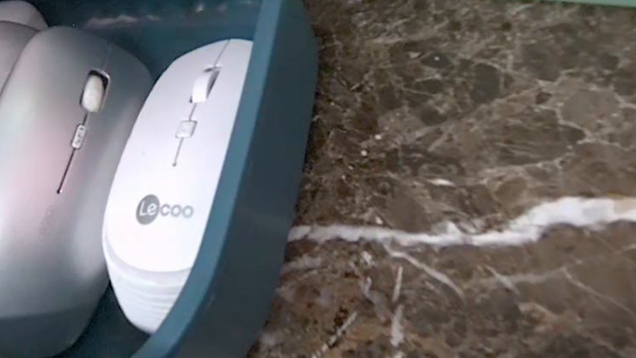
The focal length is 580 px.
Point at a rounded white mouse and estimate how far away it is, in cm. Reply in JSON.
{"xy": [174, 152], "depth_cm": 18.4}
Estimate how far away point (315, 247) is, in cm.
18.8
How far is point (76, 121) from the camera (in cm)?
20.1
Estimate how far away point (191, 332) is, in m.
0.124
